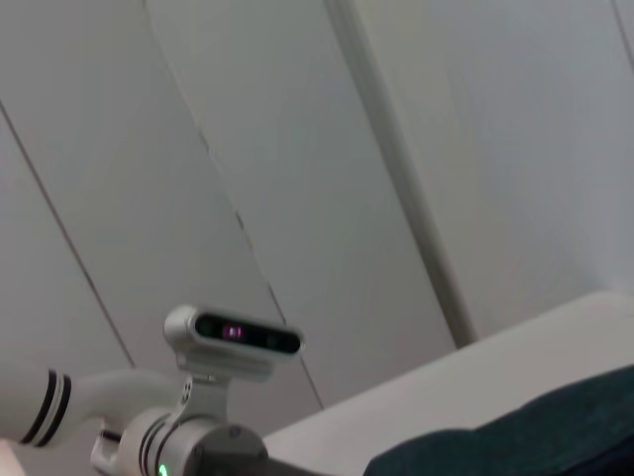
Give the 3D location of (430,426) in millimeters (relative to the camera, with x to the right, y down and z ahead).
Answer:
(111, 195, 631)

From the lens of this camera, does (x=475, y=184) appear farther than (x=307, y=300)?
No

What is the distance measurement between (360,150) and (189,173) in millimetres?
366

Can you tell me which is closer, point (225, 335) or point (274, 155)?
point (225, 335)

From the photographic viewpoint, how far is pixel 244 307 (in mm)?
1338

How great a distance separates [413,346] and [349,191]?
0.383m

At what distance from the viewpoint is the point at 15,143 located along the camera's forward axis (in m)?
1.235

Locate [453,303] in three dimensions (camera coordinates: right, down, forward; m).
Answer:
(0.291, 0.142, 1.349)

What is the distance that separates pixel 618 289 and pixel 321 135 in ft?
2.348

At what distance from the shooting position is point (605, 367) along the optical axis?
1.982ft

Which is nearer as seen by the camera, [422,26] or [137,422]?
[137,422]

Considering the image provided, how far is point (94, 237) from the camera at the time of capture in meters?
1.280

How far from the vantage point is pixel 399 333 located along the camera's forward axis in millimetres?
1357

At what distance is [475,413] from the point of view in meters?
0.630

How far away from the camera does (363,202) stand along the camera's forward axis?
51.16 inches

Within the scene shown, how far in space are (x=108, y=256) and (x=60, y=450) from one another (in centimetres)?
47.0

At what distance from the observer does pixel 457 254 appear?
1.216 m

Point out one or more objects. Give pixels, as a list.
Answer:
- bag (536, 435)
